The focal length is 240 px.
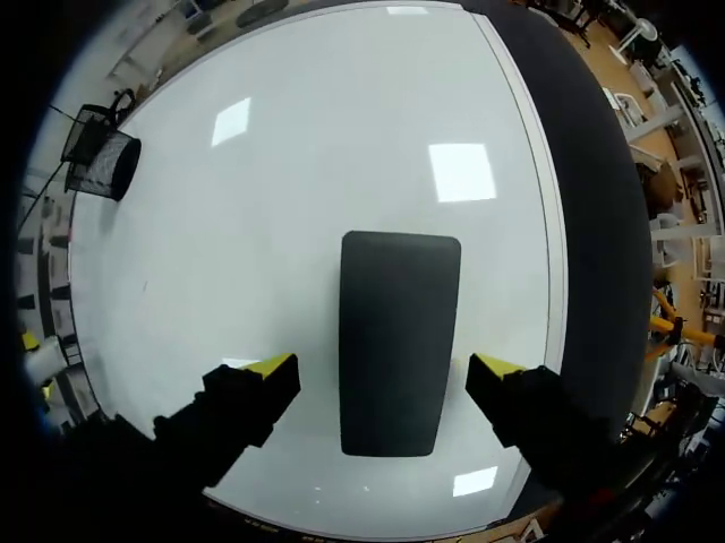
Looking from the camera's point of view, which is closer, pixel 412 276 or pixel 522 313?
pixel 412 276

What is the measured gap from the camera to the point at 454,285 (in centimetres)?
8.7

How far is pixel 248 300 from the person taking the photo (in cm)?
13.5

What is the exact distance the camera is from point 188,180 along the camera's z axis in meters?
0.136

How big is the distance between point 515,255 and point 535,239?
0.018m

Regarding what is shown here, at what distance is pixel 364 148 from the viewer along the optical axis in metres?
0.127

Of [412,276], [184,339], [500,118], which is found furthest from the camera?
[184,339]

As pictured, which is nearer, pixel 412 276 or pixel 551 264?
pixel 412 276

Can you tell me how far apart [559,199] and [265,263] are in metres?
0.194

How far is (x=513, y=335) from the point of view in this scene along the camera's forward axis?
12.5cm

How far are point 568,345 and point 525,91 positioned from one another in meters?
0.193

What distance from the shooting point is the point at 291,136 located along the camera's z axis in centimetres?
12.9

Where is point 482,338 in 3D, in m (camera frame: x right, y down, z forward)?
(0.060, 0.039, 0.126)

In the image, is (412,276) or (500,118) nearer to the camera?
(412,276)

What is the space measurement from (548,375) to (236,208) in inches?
7.38

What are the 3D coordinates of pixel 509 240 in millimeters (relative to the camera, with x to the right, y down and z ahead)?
(76, -18, 123)

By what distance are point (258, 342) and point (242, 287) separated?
0.036 metres

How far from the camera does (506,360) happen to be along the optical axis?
125mm

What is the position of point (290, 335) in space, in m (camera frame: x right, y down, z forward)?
(-0.053, 0.039, 0.134)

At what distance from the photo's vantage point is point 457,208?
0.409 feet

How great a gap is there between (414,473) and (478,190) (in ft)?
0.669

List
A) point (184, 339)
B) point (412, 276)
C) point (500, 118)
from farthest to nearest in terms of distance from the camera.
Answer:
point (184, 339) > point (500, 118) > point (412, 276)

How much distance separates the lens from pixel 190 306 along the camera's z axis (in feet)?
0.456
